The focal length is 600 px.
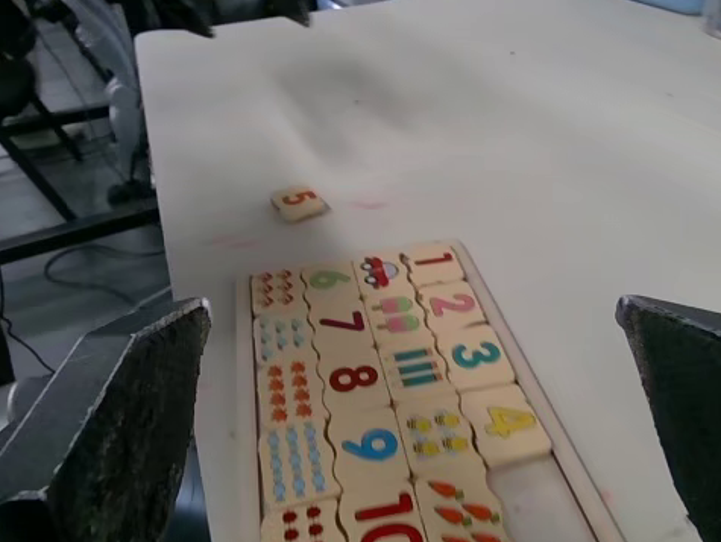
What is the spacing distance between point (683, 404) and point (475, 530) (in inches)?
5.41

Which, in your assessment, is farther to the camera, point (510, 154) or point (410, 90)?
point (410, 90)

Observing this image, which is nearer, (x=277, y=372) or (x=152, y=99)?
(x=277, y=372)

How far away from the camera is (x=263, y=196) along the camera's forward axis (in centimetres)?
40.4

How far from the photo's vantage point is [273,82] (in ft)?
1.901

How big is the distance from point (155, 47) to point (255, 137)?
0.313 metres

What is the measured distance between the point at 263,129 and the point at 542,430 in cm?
35.3

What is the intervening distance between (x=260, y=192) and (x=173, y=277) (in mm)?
99

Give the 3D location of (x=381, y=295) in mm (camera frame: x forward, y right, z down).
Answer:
(304, 11, 13)

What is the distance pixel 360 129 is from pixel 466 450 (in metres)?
0.315

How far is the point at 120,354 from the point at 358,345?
20.9 centimetres

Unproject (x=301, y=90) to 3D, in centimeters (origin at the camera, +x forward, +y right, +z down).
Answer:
(56.0, -5.6, -17.0)

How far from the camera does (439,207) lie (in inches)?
14.77

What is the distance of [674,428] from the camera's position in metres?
0.085

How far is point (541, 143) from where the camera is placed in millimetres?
435

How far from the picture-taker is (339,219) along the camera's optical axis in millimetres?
373

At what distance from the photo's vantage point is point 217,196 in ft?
1.347

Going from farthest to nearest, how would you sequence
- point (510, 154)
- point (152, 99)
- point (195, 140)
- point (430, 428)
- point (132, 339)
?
1. point (152, 99)
2. point (195, 140)
3. point (510, 154)
4. point (430, 428)
5. point (132, 339)

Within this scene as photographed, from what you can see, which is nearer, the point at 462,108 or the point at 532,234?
the point at 532,234

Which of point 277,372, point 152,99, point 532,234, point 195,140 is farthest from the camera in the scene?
point 152,99

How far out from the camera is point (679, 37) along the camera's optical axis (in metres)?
0.609

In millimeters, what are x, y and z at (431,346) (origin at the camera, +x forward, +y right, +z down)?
(272, 33, 35)

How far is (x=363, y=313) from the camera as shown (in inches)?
11.59
